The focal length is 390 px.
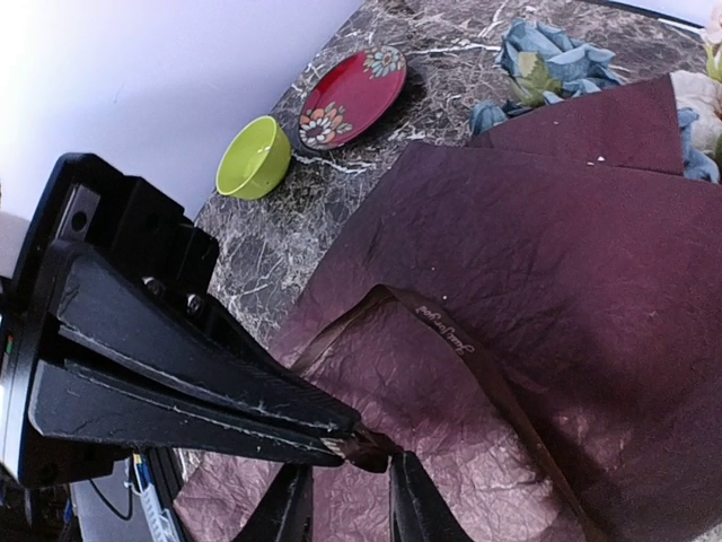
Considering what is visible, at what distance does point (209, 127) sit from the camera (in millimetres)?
561

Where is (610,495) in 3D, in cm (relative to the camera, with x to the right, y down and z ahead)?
(8.1, 6.9, 8.7)

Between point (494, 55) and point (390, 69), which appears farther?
point (390, 69)

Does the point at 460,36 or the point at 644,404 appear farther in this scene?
the point at 460,36

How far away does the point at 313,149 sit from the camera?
423 millimetres

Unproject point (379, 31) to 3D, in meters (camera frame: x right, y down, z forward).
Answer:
(0.040, -0.334, 0.465)

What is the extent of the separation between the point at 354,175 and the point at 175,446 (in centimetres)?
34.6

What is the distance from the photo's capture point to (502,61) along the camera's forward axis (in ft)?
0.603

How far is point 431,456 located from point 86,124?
0.617 m

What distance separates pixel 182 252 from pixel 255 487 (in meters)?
0.176

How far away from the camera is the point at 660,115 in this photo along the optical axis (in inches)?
3.84

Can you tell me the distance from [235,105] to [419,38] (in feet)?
1.012

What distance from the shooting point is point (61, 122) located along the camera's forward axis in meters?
0.439

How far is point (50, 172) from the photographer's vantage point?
46.8cm

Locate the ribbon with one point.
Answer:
[451,339]

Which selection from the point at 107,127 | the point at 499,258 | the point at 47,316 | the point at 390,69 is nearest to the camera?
the point at 47,316

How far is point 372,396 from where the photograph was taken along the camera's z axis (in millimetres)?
167

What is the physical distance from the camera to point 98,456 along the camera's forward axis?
10.0 centimetres
